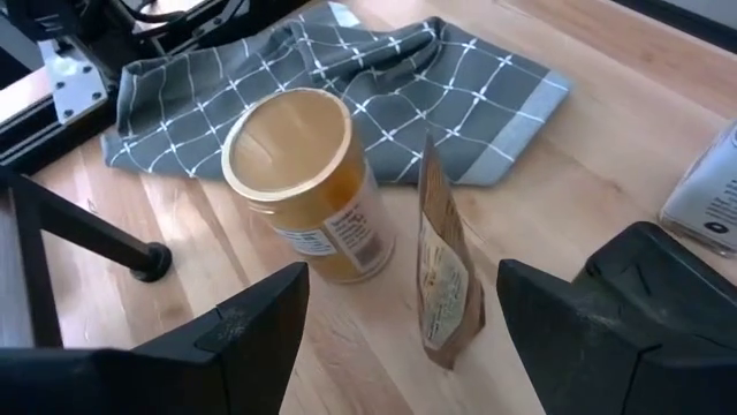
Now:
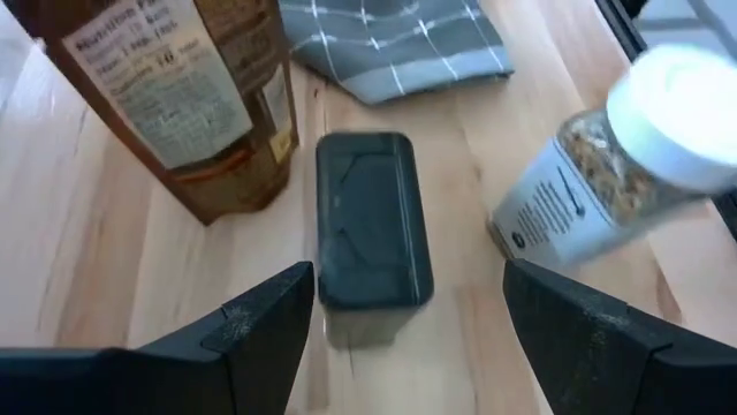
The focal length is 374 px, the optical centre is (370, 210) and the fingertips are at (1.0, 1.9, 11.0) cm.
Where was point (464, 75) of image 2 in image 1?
[547, 115]
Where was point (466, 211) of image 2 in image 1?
[629, 219]
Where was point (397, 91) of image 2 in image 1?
[509, 161]
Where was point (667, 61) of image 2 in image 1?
out of view
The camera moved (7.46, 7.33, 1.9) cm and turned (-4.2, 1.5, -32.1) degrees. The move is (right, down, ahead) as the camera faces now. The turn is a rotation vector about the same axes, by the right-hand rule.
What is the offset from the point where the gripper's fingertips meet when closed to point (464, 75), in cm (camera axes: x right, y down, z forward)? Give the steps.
Match in image 1: (547, 115)
Lens distortion: small
With the camera's turn undone = (547, 115) rotated by (4.2, -1.5, 32.1) degrees = (568, 195)
Disparity in y = 195 - 75 = 120 px
Pixels from centre = 195 - 210 = -15 px
Depth = (focal length * move down - pixels from centre * move ahead) / disparity = (374 * 7.33 - (-15) * 1.9) / 120 = (2741.42 - (-28.5)) / 120 = 2769.92 / 120 = 23.1 cm
Right of the camera = (x - centre x) * depth / focal length = (464 - 370) * 23.1 / 374 = 5.8 cm
Down from the camera = (y - centre y) * depth / focal length = (75 - 210) * 23.1 / 374 = -8.3 cm
Offset = (right, down, depth) - fingertips = (5.8, -8.3, 23.1) - (1.0, 1.9, 11.0) = (4.8, -10.2, 12.1) cm
Between the fingers? no
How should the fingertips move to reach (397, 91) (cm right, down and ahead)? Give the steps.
Match in image 1: (509, 161)
Lens distortion: small
With the camera's turn undone = (509, 161) rotated by (4.2, -1.5, 32.1) degrees = (511, 214)
Disparity in y = 214 - 91 = 123 px
Pixels from centre = 214 - 210 = 4 px
Depth = (focal length * move down - pixels from centre * move ahead) / disparity = (374 * 7.33 - 4 * 1.9) / 123 = (2741.42 - 7.6) / 123 = 2733.82 / 123 = 22.2 cm
Right of the camera = (x - centre x) * depth / focal length = (397 - 370) * 22.2 / 374 = 1.6 cm
Down from the camera = (y - centre y) * depth / focal length = (91 - 210) * 22.2 / 374 = -7.1 cm
Offset = (right, down, depth) - fingertips = (1.6, -7.1, 22.2) - (1.0, 1.9, 11.0) = (0.6, -9.0, 11.2) cm
Between the fingers? no
